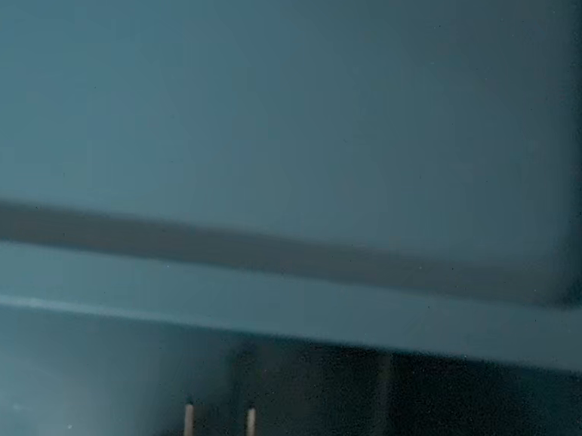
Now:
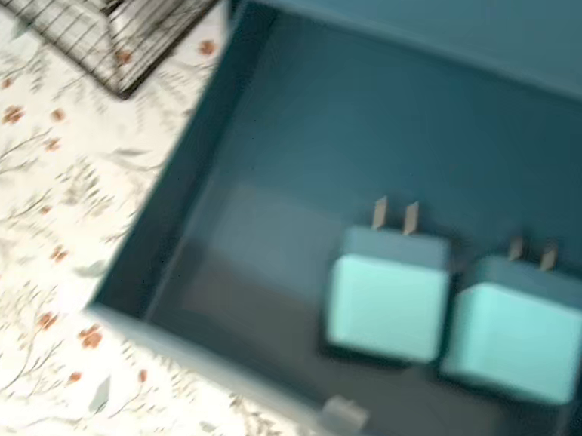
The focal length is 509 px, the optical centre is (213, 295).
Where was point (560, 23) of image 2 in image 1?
[65, 27]
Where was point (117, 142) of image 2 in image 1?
out of view
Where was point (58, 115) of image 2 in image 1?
out of view
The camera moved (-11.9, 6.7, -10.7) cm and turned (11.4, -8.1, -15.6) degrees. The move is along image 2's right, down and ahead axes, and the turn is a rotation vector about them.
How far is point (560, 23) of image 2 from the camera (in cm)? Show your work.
Same point in image 1: (65, 27)
Lens distortion: small, but non-square pixels can throw off triangulation
Depth ~ 17.1 cm
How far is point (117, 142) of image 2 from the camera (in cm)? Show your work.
Same point in image 1: out of view, so can't triangulate
Depth ~ 42.0 cm
